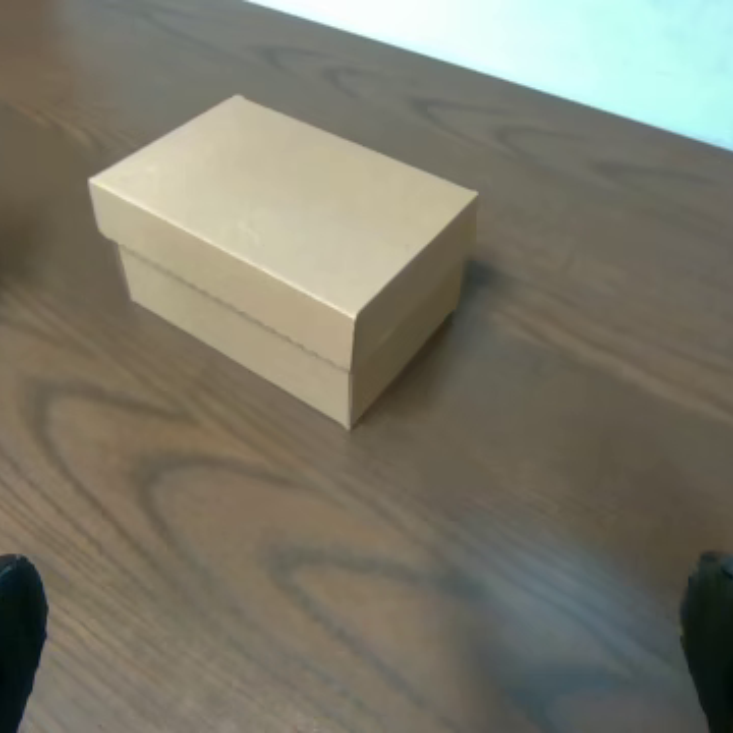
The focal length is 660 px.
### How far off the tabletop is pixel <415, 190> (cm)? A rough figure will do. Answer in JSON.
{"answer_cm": 10}

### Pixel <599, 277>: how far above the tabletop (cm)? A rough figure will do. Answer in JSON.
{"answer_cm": 0}

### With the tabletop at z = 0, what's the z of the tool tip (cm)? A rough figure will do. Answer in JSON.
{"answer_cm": 24}

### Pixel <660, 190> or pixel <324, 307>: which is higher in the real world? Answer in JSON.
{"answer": "pixel <324, 307>"}

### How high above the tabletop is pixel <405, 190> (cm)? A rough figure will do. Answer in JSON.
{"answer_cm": 10}

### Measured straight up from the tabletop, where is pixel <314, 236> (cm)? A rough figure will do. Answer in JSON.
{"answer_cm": 10}

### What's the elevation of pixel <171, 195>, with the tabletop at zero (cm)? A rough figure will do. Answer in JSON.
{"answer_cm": 10}

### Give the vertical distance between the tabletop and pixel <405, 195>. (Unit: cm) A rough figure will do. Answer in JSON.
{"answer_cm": 10}

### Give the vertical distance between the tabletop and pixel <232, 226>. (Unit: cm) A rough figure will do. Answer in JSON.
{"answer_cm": 10}

